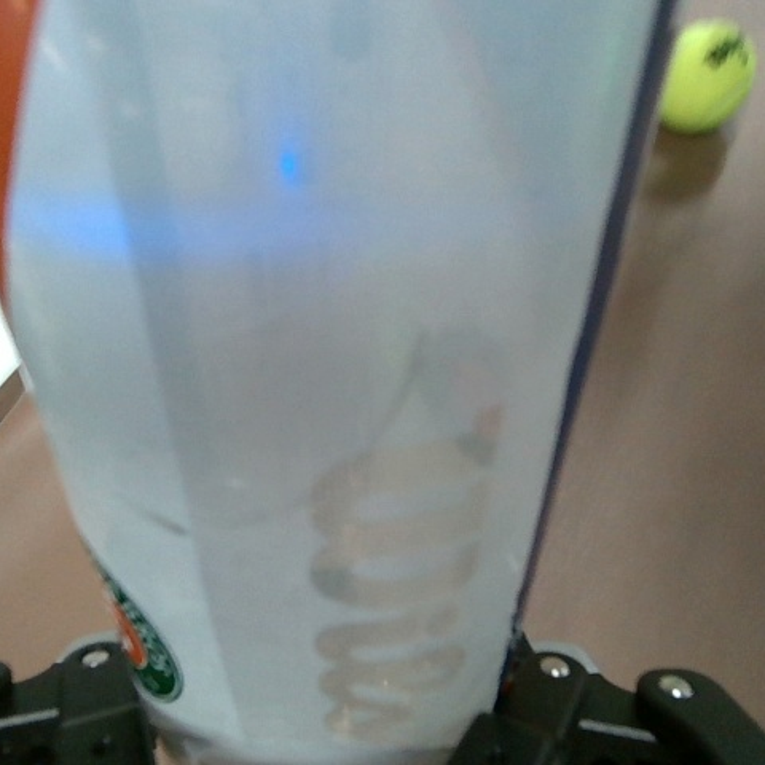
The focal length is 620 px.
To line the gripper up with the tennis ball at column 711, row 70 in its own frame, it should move 23.5 centimetres to the right and 25.3 centimetres up.
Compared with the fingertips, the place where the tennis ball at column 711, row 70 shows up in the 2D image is higher.
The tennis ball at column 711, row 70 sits 43.7 centimetres from the gripper's fingertips.
